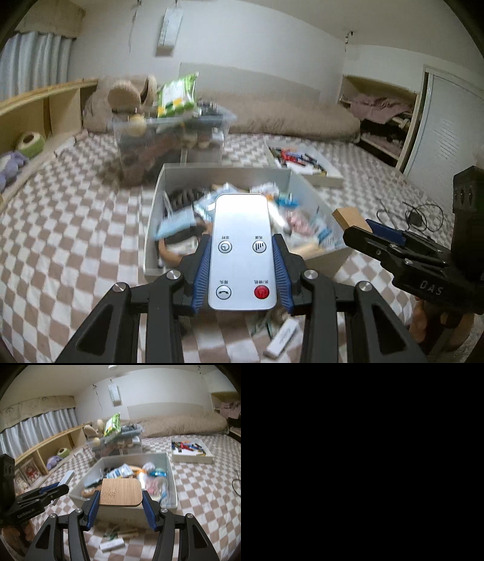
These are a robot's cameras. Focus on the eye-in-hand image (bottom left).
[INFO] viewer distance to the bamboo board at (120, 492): 0.116 m
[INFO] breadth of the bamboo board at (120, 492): 0.053 m
